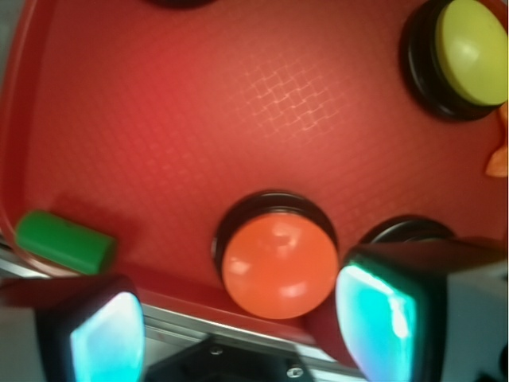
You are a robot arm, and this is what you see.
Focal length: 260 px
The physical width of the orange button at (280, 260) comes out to 70 mm.
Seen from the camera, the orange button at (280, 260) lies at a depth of 158 mm.
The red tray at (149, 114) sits 172 mm from the camera.
